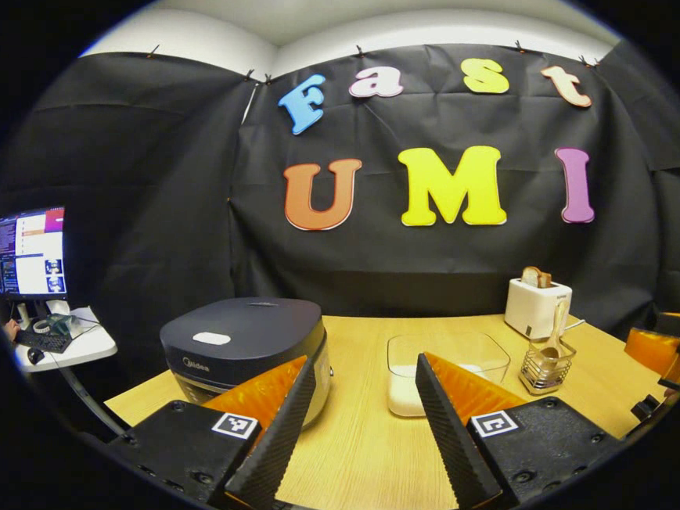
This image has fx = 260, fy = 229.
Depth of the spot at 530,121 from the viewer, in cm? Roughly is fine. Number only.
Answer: 51
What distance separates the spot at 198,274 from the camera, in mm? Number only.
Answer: 876
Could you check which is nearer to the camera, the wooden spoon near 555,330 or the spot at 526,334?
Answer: wooden spoon near 555,330
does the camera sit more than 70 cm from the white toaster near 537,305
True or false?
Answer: False
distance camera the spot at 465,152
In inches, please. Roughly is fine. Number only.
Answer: 25
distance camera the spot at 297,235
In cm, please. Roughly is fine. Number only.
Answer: 87
